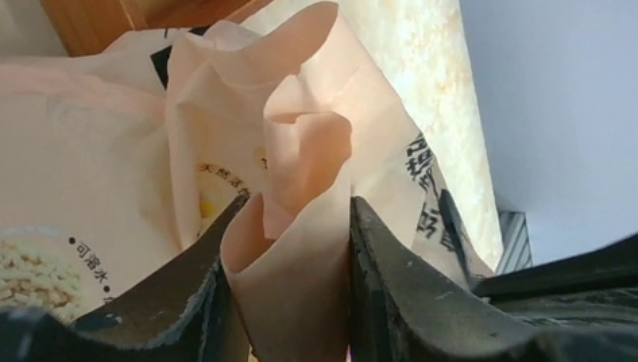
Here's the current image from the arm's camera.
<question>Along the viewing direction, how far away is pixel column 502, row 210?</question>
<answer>I'd estimate 826 mm.</answer>
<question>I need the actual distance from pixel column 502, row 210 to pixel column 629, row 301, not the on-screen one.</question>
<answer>The distance is about 674 mm.</answer>
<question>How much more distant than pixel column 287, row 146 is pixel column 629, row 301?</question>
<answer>Close to 50 mm.</answer>
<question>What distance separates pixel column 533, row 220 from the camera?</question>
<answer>815 mm, roughly.</answer>
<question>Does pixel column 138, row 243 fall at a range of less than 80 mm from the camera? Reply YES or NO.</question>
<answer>NO.</answer>
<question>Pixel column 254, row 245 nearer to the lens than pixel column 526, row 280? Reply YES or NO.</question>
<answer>YES.</answer>
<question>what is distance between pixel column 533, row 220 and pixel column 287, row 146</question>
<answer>Roughly 756 mm.</answer>
